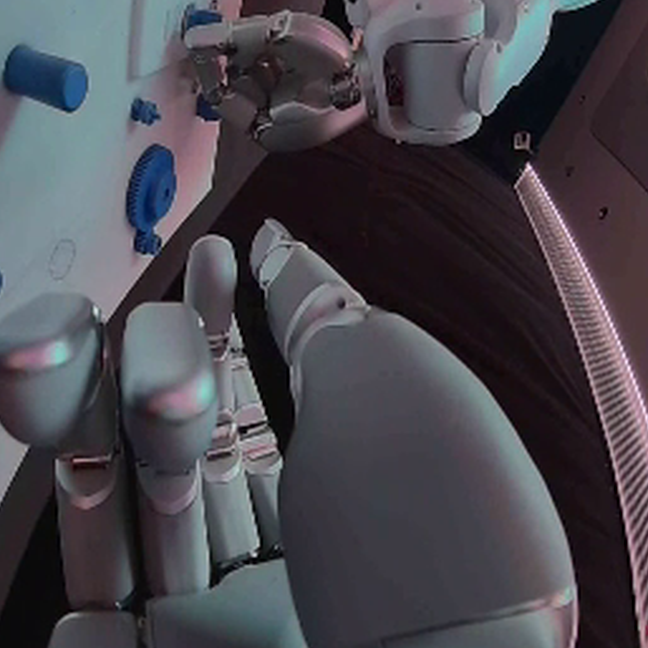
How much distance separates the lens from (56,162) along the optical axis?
14.9 cm

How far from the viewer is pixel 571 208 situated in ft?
6.802

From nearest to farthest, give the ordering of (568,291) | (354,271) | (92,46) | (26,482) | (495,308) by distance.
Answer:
(92,46) → (26,482) → (354,271) → (495,308) → (568,291)

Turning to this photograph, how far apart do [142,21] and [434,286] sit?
1.279 meters

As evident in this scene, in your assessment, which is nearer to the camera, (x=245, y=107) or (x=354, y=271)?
(x=245, y=107)

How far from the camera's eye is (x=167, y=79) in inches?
8.96

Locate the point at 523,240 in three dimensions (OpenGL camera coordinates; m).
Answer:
(1.357, 0.474, -2.084)

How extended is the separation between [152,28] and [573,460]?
1.601 m

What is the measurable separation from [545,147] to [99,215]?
343.3cm

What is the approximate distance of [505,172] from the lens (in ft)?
9.818

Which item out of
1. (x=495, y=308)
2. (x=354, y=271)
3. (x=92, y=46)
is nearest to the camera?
(x=92, y=46)

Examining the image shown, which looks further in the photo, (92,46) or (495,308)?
(495,308)

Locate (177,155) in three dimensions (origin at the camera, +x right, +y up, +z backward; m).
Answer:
(-0.140, 0.133, -0.299)

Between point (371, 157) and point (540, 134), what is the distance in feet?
7.217

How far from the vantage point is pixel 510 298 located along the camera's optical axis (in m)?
1.555

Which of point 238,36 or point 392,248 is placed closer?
point 238,36

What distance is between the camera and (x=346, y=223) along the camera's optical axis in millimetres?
1293

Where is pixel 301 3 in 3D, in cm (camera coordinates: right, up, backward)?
(-3.4, 41.5, -46.3)

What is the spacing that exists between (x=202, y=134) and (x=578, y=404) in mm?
1756

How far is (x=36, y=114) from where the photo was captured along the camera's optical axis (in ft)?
0.396

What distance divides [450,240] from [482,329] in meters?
0.438

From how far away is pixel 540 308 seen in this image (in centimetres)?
165.5

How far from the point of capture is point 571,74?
2.285 meters
